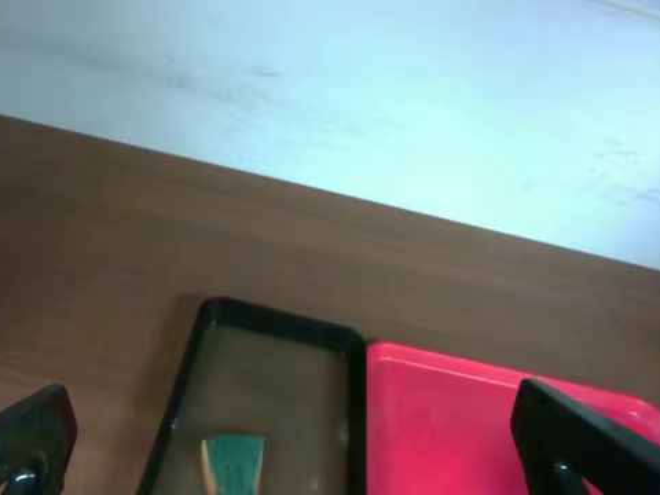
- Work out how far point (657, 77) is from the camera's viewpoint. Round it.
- 63 cm
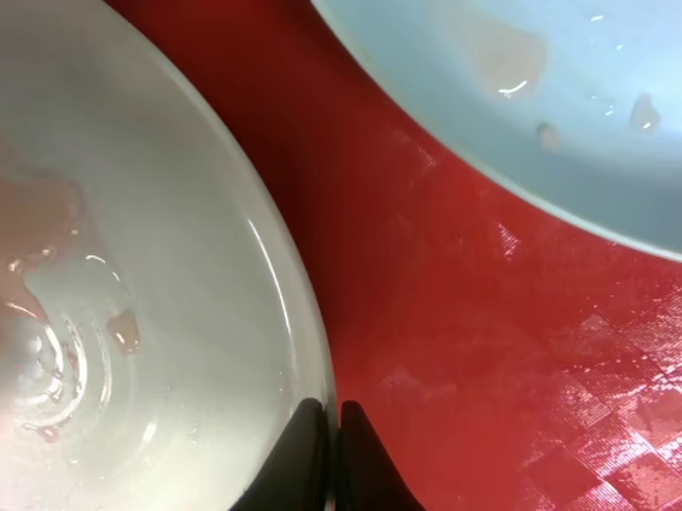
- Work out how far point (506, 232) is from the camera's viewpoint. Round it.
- 9 cm
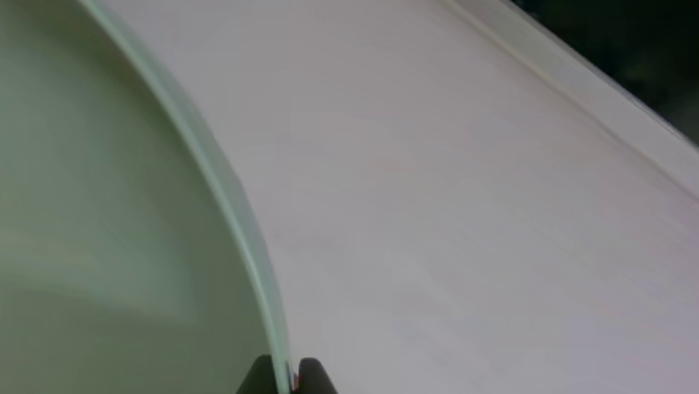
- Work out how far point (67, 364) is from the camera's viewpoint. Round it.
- 12 cm
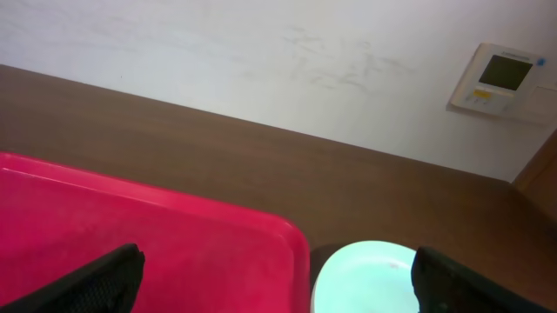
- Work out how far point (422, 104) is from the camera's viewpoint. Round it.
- 58 cm
